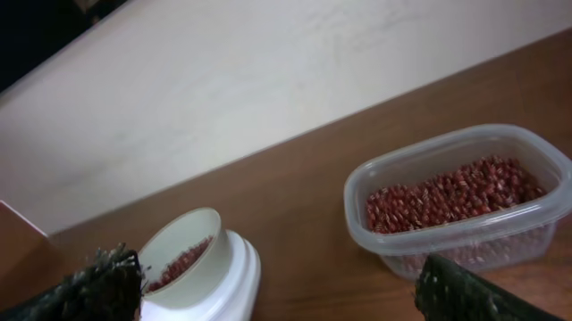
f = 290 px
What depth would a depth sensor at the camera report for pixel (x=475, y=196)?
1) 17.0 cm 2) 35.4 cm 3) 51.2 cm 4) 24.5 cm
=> 4
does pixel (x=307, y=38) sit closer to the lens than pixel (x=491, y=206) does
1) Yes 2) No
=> 2
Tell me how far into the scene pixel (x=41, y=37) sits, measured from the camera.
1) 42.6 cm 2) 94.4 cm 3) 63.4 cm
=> 3
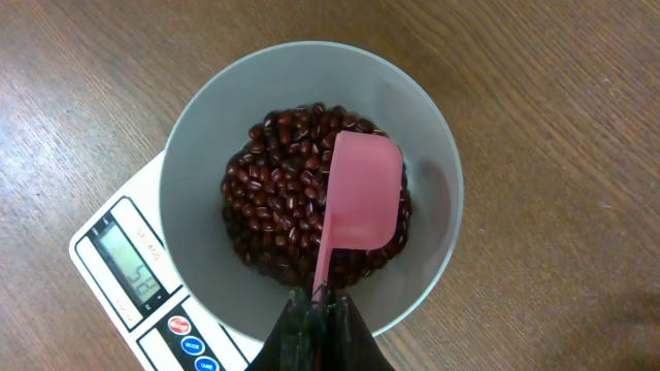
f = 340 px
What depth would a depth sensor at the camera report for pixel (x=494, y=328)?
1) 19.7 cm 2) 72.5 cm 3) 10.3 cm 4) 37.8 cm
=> 1
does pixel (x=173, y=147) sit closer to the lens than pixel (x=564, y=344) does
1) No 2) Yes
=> 2
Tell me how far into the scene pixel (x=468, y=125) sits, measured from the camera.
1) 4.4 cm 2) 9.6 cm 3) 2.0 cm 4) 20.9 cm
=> 4
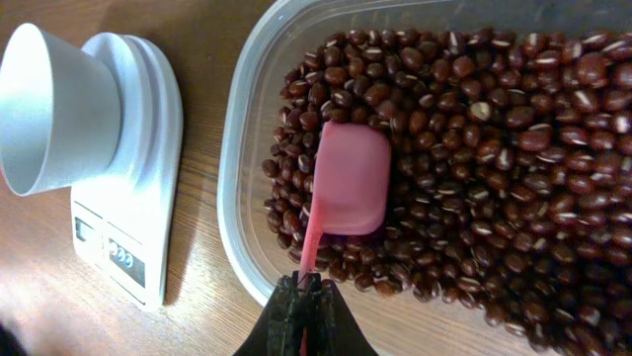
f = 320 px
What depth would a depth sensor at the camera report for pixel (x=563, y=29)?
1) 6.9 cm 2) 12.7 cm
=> 2
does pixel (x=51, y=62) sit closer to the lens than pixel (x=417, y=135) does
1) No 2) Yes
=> 1
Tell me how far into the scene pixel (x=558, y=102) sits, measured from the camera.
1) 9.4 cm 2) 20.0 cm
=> 1
